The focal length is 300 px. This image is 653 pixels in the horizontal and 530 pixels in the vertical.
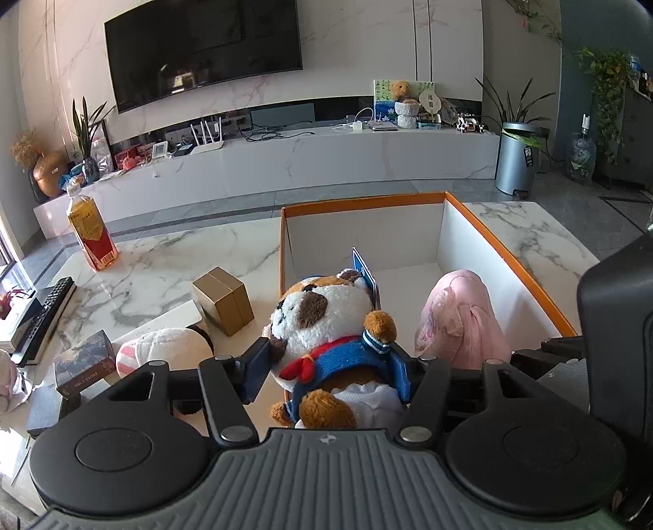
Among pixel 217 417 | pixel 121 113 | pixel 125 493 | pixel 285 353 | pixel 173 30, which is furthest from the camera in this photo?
pixel 121 113

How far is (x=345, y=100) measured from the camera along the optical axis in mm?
1677

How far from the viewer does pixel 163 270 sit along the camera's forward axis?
1.554 feet

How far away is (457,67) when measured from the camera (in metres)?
1.498

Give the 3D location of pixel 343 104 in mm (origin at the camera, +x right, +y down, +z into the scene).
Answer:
(94, -1032, 1693)

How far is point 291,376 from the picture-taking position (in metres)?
0.119

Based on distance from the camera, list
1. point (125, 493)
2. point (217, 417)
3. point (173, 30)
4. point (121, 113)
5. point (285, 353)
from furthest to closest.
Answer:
point (121, 113) > point (173, 30) > point (285, 353) > point (217, 417) > point (125, 493)

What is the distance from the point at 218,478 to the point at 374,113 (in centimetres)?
194.7

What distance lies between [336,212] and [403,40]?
5.678 ft

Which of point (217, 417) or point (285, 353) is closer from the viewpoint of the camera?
point (217, 417)

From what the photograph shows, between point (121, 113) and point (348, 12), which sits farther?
point (121, 113)

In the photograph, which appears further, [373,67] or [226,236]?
[373,67]

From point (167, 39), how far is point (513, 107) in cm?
224.8

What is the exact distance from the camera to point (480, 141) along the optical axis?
5.183ft

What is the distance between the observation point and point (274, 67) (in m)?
1.419

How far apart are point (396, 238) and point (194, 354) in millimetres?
284

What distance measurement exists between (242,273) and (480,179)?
1802 mm

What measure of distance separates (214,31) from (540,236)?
5.966ft

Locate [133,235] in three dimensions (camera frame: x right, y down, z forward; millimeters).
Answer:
(-1135, -200, 1503)

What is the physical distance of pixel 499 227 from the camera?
1.662 feet

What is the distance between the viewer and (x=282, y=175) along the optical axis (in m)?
1.668

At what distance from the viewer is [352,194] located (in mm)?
1606

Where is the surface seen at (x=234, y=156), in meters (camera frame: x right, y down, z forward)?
(-0.524, -0.639, 1.572)
